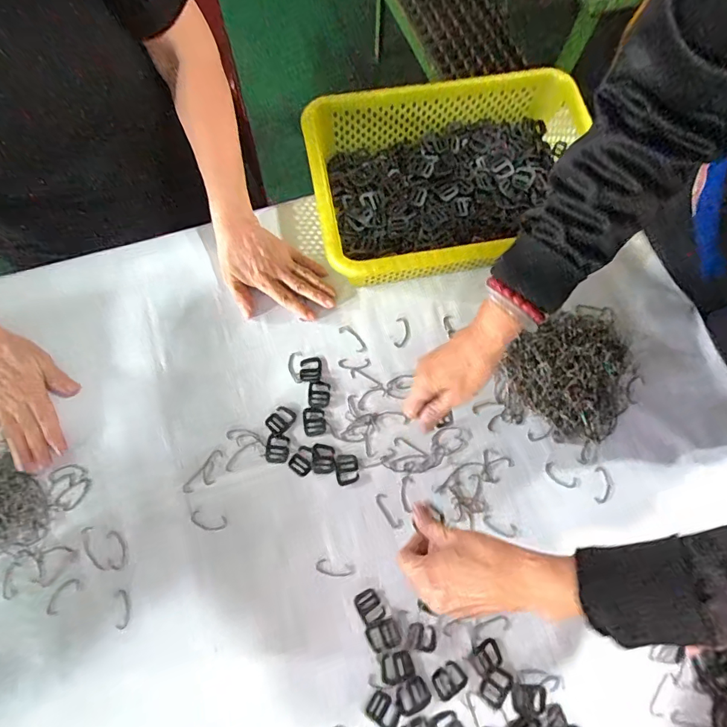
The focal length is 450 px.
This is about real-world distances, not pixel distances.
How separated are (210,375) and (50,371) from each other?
7.11 inches

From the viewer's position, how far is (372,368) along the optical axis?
54.9 centimetres

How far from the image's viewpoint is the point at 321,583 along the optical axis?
1.549 feet

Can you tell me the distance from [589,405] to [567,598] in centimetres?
27.1

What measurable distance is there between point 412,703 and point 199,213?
741 millimetres

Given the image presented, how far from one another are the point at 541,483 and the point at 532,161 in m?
0.424

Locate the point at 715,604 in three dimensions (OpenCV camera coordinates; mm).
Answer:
(210, 143, 277)

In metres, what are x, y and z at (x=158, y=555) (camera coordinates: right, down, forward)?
(-0.215, 0.201, 0.474)

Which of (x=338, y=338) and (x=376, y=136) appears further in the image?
(x=376, y=136)

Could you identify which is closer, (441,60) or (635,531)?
(635,531)

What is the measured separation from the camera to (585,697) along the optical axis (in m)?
0.452

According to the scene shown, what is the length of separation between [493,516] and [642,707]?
0.719 feet

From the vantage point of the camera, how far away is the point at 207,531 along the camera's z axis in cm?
48.3

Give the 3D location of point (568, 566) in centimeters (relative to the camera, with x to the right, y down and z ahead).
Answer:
(14.4, 14.3, 32.6)

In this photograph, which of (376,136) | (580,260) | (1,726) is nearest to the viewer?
(580,260)

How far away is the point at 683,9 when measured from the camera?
0.863 ft

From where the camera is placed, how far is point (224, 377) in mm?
538

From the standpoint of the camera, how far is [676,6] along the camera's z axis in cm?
26.3

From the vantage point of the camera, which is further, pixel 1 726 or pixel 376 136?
pixel 376 136

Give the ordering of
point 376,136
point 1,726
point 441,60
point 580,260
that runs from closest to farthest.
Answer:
1. point 580,260
2. point 1,726
3. point 376,136
4. point 441,60

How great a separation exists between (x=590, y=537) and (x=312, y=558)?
11.83 inches

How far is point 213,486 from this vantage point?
0.498 m

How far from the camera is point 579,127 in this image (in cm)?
59.4
